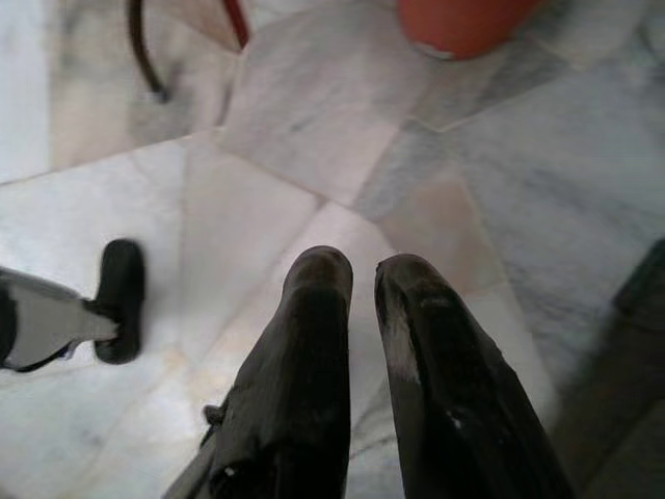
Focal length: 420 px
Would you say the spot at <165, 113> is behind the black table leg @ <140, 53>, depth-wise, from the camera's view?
yes

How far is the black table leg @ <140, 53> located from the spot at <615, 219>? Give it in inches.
Best guess: 28.4 in.

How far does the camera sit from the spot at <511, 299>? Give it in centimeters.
62.8 cm, roughly.

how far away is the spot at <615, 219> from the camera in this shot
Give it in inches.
I'd say 24.5 in.

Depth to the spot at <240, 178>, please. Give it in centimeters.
Around 65.1 cm.

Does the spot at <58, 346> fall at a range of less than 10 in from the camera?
no

